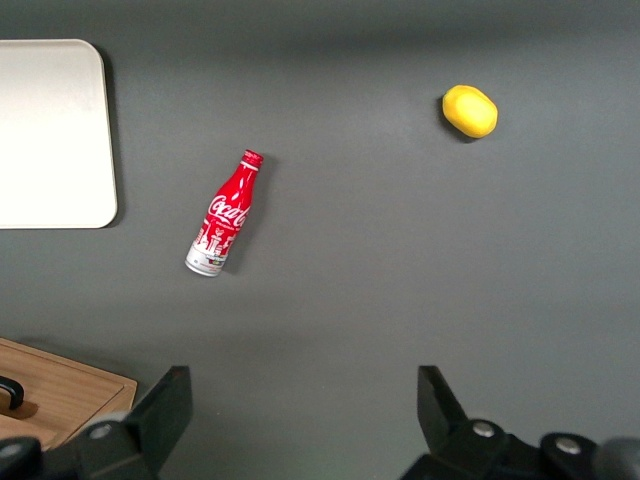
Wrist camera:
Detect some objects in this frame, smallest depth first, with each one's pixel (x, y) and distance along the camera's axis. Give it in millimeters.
yellow lemon: [467, 108]; 507 mm
red coca-cola bottle: [228, 210]; 524 mm
wooden box: [62, 396]; 554 mm
white tray: [56, 161]; 561 mm

